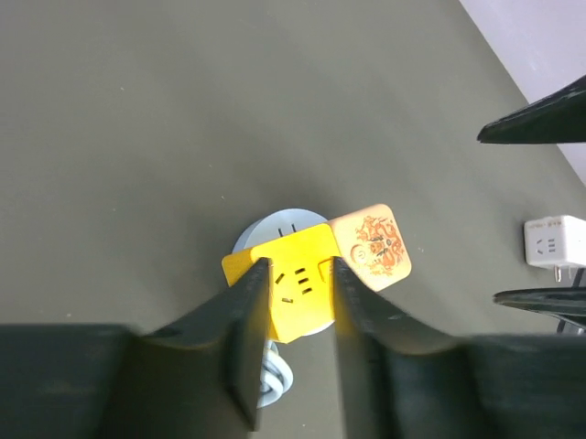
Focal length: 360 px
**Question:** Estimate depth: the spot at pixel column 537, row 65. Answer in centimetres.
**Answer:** 55 centimetres

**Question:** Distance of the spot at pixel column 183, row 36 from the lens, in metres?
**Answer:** 0.31 metres

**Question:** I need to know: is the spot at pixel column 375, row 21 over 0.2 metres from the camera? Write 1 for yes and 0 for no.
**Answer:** 1

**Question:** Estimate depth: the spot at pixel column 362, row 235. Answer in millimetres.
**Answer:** 246 millimetres

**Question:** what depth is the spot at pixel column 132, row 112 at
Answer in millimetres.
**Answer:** 276 millimetres

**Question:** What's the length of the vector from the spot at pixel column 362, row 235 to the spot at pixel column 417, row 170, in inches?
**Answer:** 8 inches

